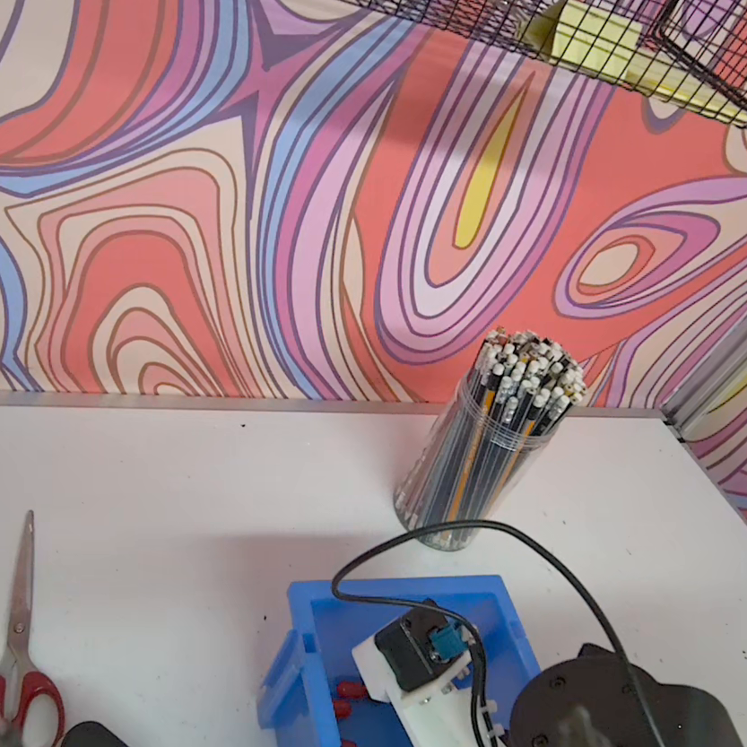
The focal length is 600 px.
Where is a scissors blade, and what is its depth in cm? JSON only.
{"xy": [27, 538], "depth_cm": 46.0}
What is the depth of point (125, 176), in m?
0.467
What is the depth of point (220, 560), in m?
0.494
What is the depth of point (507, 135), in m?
0.522
